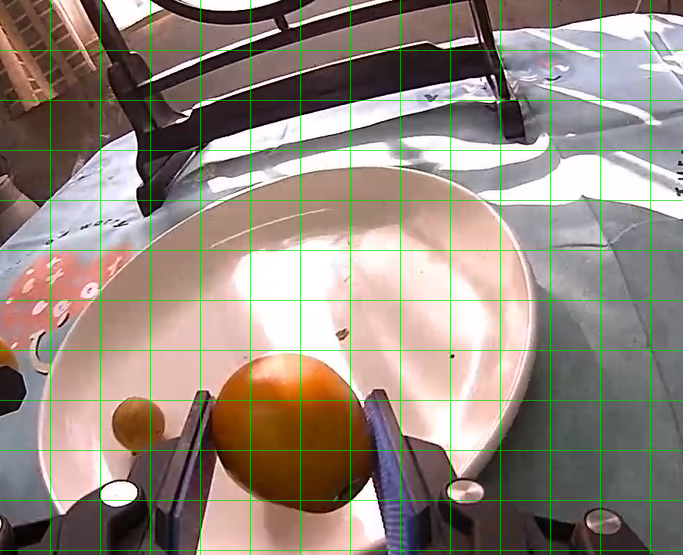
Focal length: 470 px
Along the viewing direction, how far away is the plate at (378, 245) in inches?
About 10.7 inches from the camera.
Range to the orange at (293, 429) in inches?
Depth: 3.9 inches.
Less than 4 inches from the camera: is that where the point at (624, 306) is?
no
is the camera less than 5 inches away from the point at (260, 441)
yes
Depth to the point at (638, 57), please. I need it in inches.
That's 14.1 inches.
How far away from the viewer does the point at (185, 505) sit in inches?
It's roughly 3.0 inches from the lens.
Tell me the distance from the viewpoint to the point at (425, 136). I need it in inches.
Looks like 14.0 inches.
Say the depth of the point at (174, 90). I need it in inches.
41.6 inches, roughly.
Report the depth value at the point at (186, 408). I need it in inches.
8.7 inches.
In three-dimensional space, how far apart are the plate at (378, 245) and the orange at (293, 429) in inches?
Around 7.2 inches.
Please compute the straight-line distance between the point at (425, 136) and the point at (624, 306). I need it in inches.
I get 8.6 inches.
